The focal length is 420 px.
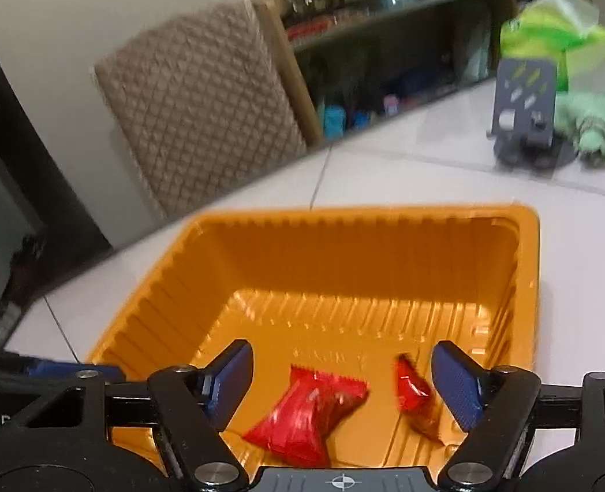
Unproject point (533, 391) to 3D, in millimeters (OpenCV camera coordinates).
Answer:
(48, 31, 78)

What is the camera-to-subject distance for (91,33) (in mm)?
1029

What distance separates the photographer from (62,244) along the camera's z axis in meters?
2.514

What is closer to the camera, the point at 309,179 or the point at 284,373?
the point at 284,373

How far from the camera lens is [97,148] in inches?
48.31

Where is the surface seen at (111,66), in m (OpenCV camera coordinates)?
(-0.472, -0.431, 0.912)

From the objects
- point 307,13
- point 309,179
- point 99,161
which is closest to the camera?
point 309,179

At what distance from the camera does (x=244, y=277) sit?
1.198 ft

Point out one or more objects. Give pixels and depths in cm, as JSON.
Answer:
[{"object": "larger red-wrapped candy", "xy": [309, 415], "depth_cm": 22.1}, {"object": "smaller red-wrapped candy", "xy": [413, 392], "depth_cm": 22.9}]

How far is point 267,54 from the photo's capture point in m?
0.966

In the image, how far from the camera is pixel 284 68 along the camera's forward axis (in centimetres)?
92.2

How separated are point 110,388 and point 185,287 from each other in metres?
0.257

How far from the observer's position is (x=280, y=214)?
1.041 feet

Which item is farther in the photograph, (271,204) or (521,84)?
(271,204)

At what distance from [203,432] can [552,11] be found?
527mm

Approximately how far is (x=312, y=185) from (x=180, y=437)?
1.358 ft

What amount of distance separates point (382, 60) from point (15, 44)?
3.759 ft

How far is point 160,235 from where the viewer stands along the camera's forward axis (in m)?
0.512
